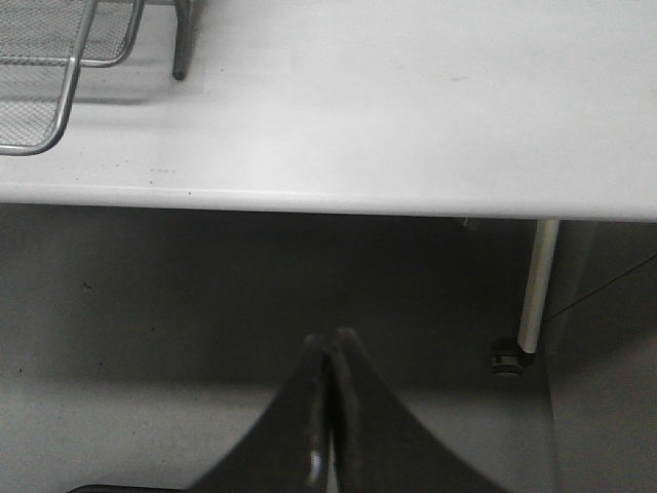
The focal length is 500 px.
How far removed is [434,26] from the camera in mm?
471

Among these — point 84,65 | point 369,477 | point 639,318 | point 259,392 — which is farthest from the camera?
point 259,392

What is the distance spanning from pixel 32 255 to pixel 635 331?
1.206 metres

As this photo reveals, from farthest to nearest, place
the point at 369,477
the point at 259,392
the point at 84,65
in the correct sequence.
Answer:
the point at 259,392
the point at 84,65
the point at 369,477

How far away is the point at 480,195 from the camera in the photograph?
401mm

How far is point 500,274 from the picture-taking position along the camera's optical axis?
3.853 feet

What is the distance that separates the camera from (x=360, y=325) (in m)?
1.129

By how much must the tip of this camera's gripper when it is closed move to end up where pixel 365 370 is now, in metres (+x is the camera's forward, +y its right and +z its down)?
(-0.025, 0.004, -0.007)

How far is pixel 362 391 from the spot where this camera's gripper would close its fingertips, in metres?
0.033

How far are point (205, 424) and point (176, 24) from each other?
2.705 ft

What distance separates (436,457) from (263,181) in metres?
0.352

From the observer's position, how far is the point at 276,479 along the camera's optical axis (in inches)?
2.43

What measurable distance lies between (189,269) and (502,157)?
90.2 centimetres

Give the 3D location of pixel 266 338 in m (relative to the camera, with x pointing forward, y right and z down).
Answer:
(1.116, -0.130, 0.229)

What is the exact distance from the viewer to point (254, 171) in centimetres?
40.8

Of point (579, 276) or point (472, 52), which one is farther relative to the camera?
point (579, 276)

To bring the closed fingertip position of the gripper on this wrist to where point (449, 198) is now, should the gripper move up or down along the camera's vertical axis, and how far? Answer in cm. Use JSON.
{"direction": "up", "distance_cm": 6.0}

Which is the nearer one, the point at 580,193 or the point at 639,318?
the point at 580,193

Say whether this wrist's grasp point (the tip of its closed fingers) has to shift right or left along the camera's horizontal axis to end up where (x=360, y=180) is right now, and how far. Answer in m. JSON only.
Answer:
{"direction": "right", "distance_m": 0.026}

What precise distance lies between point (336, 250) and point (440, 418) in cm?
42.8

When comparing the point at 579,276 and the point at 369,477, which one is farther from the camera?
the point at 579,276

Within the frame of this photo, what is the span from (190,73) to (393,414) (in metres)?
0.424

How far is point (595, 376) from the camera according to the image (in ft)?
2.511

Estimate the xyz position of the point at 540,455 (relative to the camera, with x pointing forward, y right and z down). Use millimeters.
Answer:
(1017, 429, 440)

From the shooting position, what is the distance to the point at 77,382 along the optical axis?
3.516 feet

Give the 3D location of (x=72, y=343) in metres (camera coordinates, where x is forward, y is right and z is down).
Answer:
(1.105, -0.548, 0.236)

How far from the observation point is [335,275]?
3.842 ft
